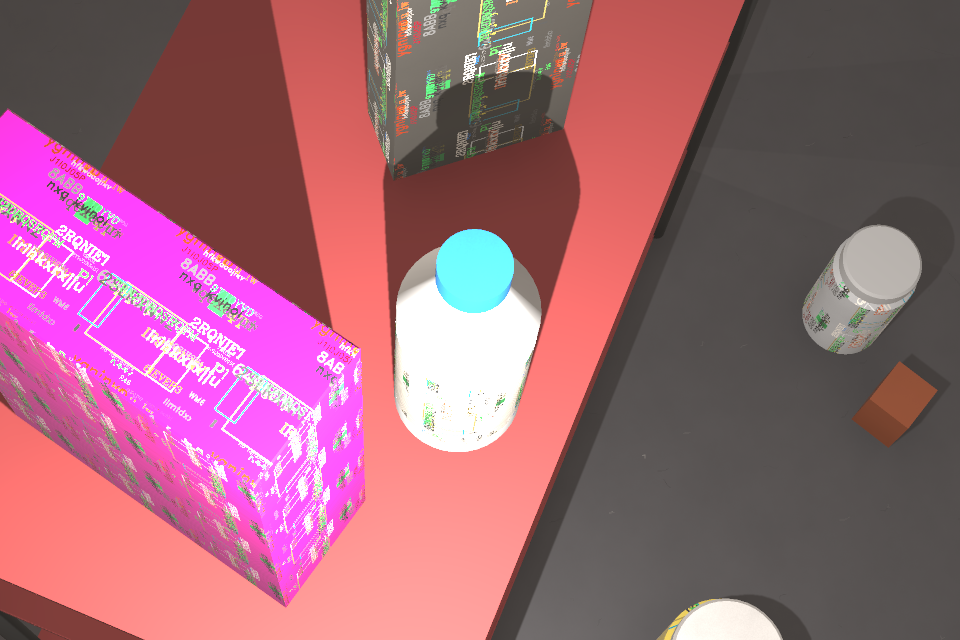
Question: What's the depth to the jar near (862,289)?
Answer: Roughly 122.7 cm.

Question: How far off is the point at (467,227) from whoever took this picture?
Answer: Roughly 84.7 cm.

Question: Camera distance of the box near (173,368)?
Answer: Roughly 58.7 cm.

Question: how far apart the bottle near (464,341) and the jar near (862,289)
Answer: Roughly 60.5 cm.

